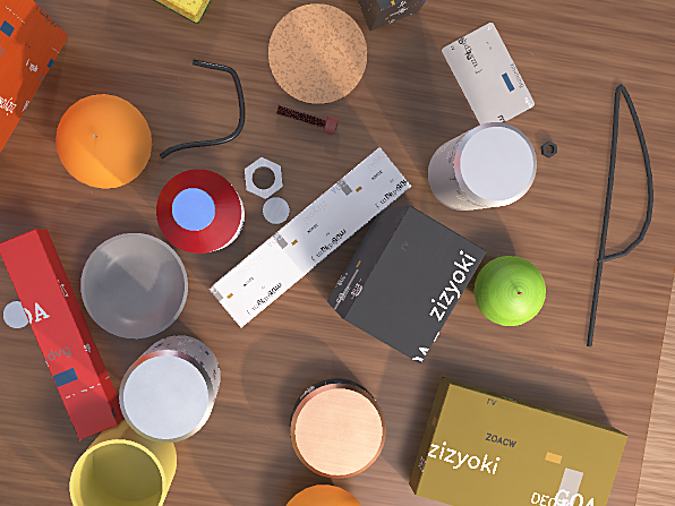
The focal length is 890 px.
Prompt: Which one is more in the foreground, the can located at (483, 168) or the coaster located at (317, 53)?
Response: the can

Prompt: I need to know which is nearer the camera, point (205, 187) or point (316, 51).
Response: point (205, 187)

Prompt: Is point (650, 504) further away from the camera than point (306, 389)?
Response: yes

